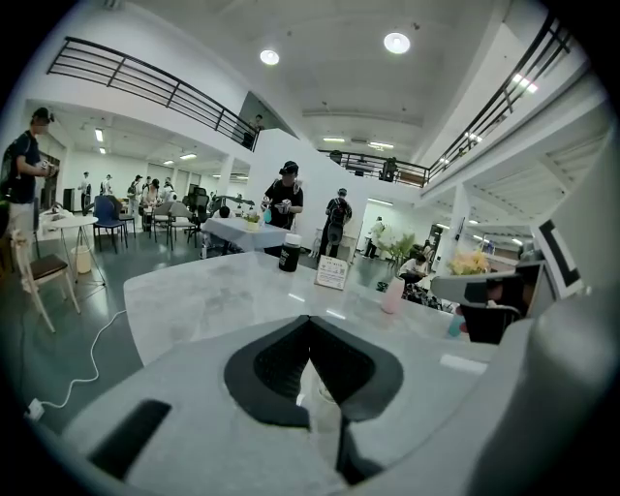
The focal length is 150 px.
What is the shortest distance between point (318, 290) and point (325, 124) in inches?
286.36

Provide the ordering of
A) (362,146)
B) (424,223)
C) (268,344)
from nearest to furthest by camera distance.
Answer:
(268,344) → (424,223) → (362,146)

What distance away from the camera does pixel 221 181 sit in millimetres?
3627

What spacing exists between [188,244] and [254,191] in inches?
94.13

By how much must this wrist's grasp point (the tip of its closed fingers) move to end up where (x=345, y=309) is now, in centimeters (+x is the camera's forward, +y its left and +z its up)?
(32.4, -10.4, -15.3)

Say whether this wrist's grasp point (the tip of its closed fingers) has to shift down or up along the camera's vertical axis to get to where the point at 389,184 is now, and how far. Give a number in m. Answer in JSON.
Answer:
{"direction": "up", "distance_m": 2.088}

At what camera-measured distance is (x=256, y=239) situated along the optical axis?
123.5 centimetres

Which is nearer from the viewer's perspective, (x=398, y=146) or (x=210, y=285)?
(x=210, y=285)

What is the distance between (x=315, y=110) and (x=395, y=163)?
13.425 ft

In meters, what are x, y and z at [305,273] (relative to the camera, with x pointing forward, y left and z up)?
(0.650, 0.019, -0.132)

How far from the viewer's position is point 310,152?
145.75 inches

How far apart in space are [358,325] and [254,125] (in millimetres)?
5879

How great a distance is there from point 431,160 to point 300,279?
6186mm

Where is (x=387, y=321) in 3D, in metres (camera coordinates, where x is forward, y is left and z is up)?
(0.401, -0.243, -0.243)

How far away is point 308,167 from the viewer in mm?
3710

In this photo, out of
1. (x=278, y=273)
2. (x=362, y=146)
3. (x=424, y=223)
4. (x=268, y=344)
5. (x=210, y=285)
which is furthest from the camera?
(x=362, y=146)

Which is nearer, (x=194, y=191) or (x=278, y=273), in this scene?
(x=278, y=273)

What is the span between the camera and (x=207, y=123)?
2.654 m

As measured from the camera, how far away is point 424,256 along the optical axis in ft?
9.012

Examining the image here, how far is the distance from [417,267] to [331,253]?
6.290 feet

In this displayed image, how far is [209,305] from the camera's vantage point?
0.299 metres

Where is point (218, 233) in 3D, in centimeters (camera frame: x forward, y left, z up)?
(134.0, 92.3, 10.5)

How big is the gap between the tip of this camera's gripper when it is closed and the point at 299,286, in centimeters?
42.9

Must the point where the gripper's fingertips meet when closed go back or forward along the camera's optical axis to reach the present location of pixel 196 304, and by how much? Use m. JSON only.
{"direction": "forward", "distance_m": 0.174}

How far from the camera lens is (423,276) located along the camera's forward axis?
2.599m

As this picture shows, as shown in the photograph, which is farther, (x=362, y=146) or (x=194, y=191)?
(x=362, y=146)

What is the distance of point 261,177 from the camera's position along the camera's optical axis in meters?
3.979
